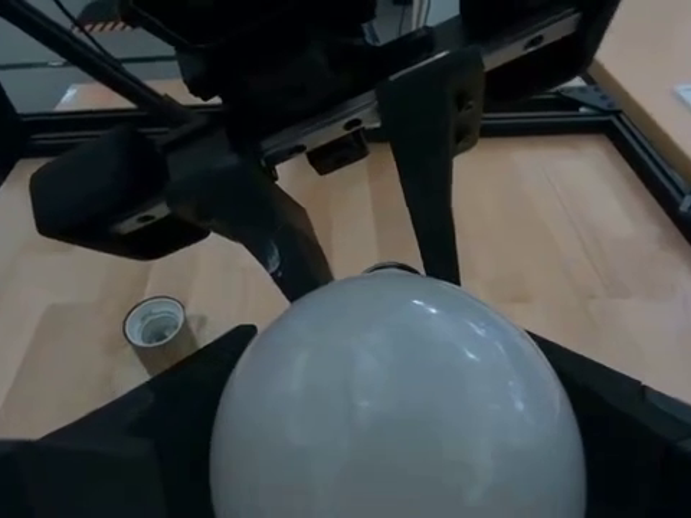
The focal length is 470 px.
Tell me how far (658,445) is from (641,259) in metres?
0.446

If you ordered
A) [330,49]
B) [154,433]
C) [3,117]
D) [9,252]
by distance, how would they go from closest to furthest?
1. [154,433]
2. [330,49]
3. [9,252]
4. [3,117]

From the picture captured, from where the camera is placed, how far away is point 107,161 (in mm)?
143

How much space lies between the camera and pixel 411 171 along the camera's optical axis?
0.436 ft

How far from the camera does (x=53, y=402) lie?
1.118 ft

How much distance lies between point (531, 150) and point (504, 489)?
0.555 metres

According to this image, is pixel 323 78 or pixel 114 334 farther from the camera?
pixel 114 334

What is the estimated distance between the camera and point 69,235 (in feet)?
0.482

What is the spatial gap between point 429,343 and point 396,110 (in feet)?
0.255

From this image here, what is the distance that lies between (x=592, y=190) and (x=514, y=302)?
0.190m

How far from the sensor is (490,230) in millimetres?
465

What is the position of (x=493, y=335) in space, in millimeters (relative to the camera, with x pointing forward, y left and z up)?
(74, -23, -12)

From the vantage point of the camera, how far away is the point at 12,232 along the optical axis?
0.462 metres

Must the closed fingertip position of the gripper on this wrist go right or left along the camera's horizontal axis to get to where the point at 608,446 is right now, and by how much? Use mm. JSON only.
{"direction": "right", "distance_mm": 32}

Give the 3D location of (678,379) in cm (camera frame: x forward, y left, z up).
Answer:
(35.8, -25.2, -9.1)

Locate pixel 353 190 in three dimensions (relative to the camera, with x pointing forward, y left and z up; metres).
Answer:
(0.505, -0.008, 0.073)

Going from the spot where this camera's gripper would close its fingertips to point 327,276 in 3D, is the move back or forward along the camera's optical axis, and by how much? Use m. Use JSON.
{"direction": "forward", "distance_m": 0.048}

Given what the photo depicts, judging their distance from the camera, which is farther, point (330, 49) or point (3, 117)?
point (3, 117)

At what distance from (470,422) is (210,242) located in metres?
0.418

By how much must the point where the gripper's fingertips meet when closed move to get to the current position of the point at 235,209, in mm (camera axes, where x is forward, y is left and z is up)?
(30, 40, 34)

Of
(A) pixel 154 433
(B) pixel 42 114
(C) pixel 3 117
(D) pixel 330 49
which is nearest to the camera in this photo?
(A) pixel 154 433

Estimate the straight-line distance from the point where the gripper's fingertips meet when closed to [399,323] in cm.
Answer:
3.9

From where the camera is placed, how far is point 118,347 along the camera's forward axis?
37.4 cm

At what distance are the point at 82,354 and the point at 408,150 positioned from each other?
0.346 meters

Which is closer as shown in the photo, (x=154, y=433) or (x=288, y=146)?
(x=154, y=433)

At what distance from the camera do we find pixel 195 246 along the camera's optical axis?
448 mm

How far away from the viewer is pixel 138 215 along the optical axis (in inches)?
6.10
